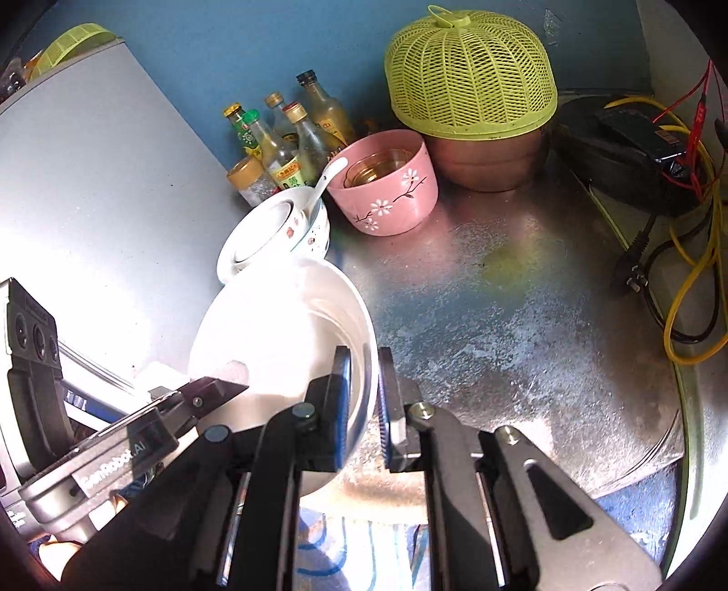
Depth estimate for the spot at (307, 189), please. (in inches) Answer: 15.3 in, roughly.
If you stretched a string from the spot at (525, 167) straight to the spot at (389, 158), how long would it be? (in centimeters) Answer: It comes to 19.5 cm.
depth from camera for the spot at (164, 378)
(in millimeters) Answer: 321 mm or so.
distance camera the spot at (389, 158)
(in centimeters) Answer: Looks like 37.3 cm.
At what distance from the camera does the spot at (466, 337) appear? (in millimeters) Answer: Close to 259 mm.
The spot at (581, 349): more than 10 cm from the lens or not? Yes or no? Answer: yes
